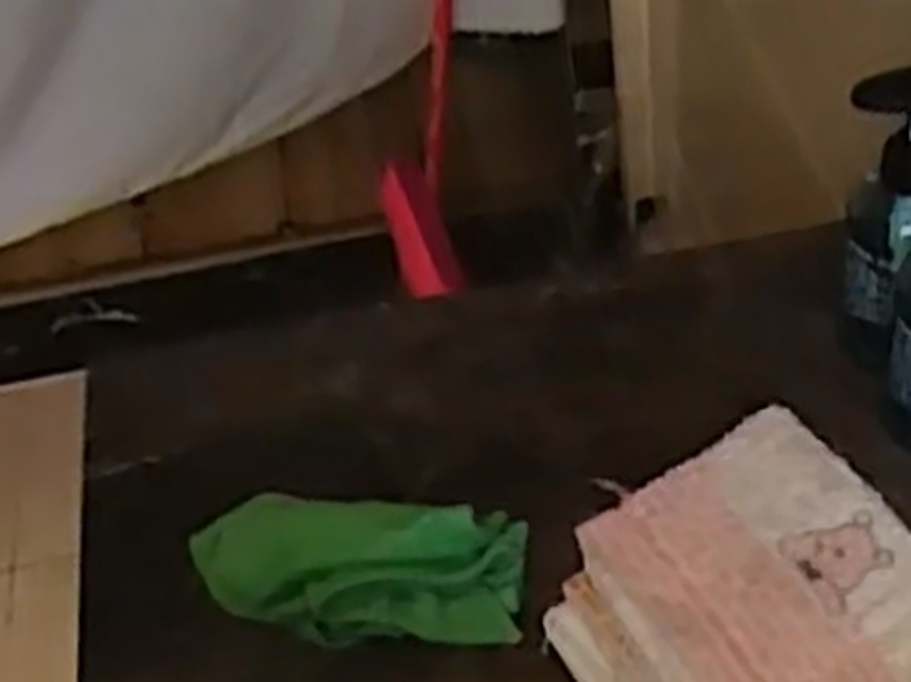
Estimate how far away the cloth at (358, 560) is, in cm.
69.5
